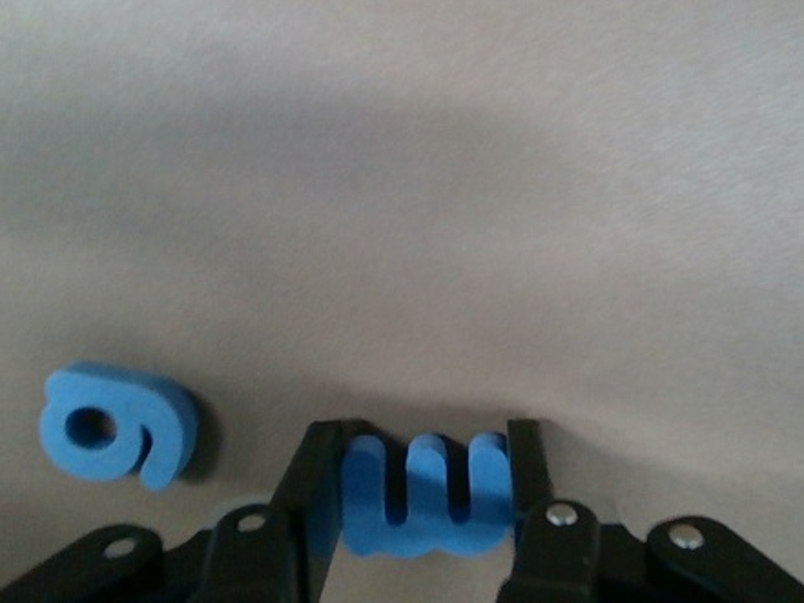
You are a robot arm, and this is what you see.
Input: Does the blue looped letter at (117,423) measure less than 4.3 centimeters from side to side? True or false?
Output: True
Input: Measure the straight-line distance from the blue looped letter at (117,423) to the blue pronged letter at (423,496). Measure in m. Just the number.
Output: 0.069
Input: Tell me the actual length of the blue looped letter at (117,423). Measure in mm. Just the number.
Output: 34
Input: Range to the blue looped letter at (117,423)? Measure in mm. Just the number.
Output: 153
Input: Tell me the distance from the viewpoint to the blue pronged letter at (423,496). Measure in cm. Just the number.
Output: 14.5
